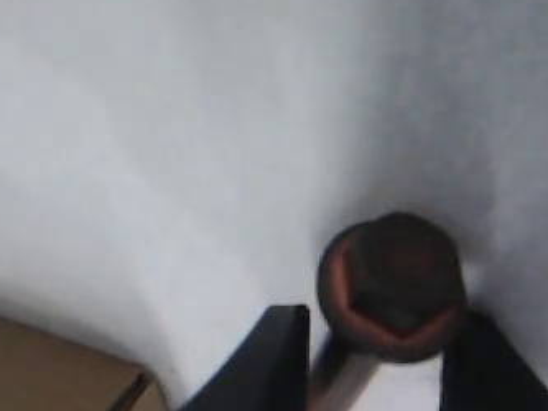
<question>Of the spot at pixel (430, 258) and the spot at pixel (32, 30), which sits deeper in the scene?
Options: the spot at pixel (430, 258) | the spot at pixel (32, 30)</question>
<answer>the spot at pixel (32, 30)</answer>
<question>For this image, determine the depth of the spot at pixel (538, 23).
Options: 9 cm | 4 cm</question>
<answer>9 cm</answer>
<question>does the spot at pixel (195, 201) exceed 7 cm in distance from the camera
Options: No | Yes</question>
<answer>Yes</answer>
